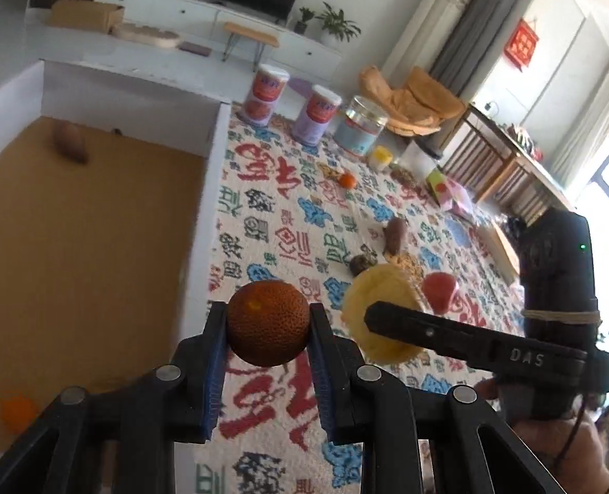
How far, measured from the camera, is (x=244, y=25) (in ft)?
7.347

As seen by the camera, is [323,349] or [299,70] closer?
[323,349]

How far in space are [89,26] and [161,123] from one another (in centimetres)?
252.0

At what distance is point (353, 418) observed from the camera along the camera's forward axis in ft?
0.233

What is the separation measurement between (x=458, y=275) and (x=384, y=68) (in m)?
2.738

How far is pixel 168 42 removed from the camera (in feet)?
6.512

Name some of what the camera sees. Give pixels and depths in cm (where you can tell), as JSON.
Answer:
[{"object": "white box", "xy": [212, 177], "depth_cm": 28.9}, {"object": "brown sweet potato", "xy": [71, 142], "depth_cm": 31.8}, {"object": "pear", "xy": [365, 288]}]

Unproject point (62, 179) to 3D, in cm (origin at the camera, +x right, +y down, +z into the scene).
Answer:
(-29.3, -8.0, 30.5)

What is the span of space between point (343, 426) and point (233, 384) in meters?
0.232

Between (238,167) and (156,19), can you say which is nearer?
(238,167)

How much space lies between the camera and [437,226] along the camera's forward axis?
0.698 meters

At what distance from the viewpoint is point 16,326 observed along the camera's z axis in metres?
0.188

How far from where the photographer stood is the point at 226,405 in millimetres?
256

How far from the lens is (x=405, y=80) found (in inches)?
100.74

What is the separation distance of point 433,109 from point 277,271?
2.445 metres

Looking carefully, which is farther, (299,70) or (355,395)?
(299,70)

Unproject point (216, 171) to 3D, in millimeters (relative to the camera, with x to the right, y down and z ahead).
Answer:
(-85, -73, 298)

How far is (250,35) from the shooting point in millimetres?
2135
